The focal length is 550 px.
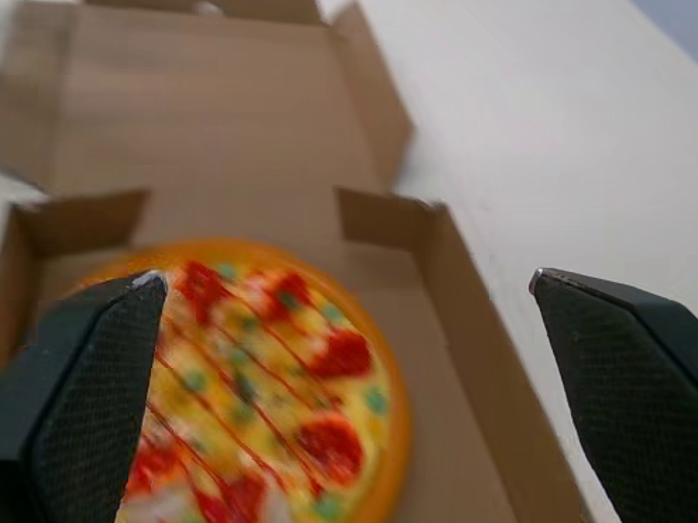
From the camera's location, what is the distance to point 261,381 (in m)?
0.246

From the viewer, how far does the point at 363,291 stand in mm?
322

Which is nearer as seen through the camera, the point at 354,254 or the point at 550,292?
the point at 550,292

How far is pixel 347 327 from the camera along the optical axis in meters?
0.271

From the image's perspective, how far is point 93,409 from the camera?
6.8 cm

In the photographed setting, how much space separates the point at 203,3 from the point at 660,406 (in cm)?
46.8

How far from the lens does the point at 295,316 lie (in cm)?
26.8

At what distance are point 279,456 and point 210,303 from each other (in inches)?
3.05

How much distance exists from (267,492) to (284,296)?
9.1cm

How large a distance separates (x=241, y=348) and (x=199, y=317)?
0.082 ft

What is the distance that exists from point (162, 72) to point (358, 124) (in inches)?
5.93

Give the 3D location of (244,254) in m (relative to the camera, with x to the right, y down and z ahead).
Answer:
(-0.054, -0.004, 0.281)

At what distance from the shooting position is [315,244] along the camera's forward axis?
0.334 m

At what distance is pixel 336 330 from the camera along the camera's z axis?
0.269 m

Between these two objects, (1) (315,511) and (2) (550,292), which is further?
(1) (315,511)

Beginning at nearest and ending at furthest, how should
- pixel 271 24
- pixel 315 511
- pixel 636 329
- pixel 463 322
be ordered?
pixel 636 329
pixel 315 511
pixel 463 322
pixel 271 24

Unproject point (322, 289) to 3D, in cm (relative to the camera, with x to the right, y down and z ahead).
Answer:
(-1.4, 1.4, 28.0)

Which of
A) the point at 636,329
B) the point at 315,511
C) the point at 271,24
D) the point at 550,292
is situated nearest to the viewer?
the point at 636,329

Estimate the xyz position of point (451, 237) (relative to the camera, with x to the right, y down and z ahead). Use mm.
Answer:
(57, -14, 313)

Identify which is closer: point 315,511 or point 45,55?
point 315,511

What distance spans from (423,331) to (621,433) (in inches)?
9.27

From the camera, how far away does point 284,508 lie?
0.217m

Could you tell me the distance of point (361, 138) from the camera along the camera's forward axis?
40.5 cm
